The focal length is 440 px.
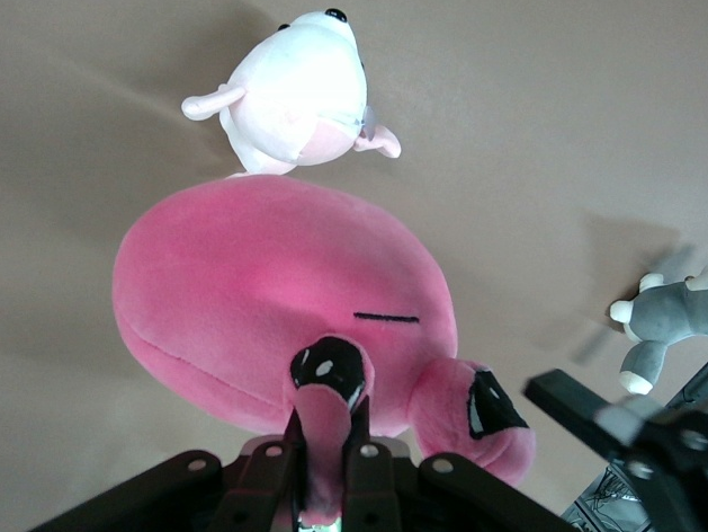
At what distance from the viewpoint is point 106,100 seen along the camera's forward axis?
1.299ft

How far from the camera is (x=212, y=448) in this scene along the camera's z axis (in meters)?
0.61

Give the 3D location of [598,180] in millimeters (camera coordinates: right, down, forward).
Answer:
(350, -122, 618)

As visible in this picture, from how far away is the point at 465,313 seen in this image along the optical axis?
0.65m

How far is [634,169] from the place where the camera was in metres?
0.63

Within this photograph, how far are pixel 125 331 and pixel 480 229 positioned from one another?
1.632 feet

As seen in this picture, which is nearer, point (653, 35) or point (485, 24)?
point (485, 24)

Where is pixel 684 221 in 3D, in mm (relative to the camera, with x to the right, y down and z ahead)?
(554, -74, 717)

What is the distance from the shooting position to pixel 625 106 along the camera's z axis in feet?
1.89

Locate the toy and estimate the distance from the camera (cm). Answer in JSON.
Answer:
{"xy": [277, 287], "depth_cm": 17.5}

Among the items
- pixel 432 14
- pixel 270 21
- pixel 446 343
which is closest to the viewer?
pixel 446 343

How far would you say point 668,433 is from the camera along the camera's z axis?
10.35 inches

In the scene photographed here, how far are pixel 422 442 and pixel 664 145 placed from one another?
0.68 m

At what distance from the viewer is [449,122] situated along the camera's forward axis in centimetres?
50.8

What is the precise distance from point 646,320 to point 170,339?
31.25 inches

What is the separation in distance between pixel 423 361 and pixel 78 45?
1.308 feet

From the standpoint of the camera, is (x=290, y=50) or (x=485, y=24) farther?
(x=485, y=24)

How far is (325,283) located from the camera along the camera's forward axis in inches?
6.93
